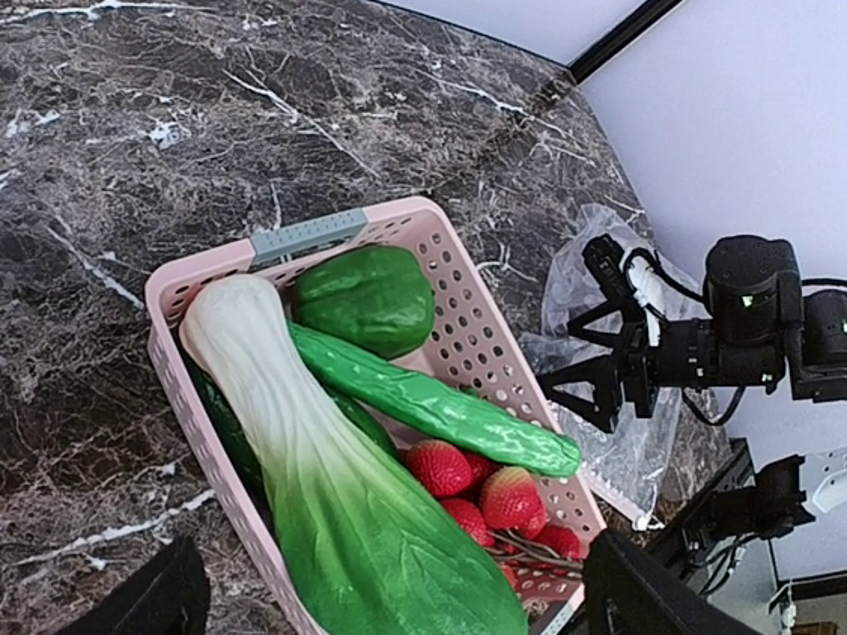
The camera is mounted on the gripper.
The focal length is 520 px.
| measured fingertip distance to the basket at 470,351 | 28 cm |
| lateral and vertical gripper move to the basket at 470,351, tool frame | right by 6 cm / down by 10 cm |
